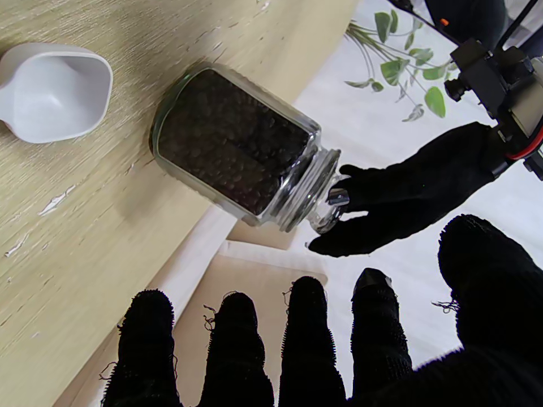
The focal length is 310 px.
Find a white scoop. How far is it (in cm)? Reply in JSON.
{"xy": [36, 91], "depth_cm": 13.2}
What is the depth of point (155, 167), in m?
0.309
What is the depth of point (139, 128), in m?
0.242
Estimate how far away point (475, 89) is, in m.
0.214
